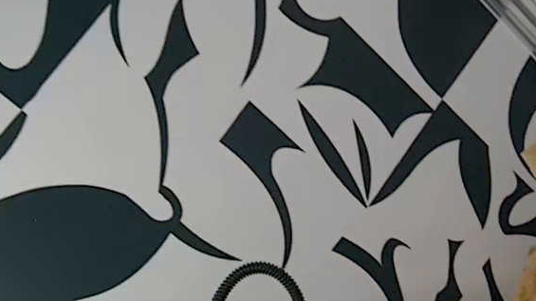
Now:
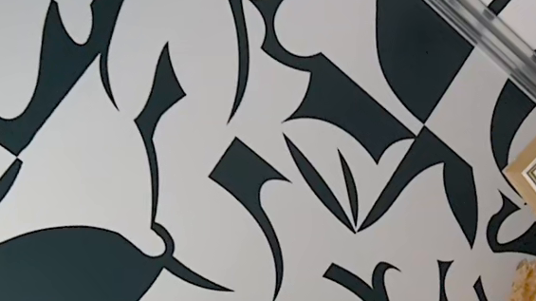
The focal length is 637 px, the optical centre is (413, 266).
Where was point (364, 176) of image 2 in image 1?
[378, 148]
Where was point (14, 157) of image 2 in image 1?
[19, 109]
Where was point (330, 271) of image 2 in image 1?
[339, 244]
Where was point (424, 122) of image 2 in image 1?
[442, 97]
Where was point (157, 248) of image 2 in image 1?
[164, 212]
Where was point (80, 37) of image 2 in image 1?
out of view
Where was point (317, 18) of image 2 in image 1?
out of view
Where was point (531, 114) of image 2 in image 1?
out of view
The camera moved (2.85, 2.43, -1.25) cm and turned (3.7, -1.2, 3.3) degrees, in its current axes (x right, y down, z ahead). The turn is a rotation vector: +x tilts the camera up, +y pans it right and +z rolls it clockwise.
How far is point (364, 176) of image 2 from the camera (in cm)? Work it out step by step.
In image 1: (378, 148)
Lens distortion: small, but non-square pixels can throw off triangulation
Estimated depth ≈ 79.3 cm
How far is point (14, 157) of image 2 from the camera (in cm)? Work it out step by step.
In image 1: (19, 109)
Lens distortion: small, but non-square pixels can throw off triangulation
Estimated depth ≈ 67.4 cm
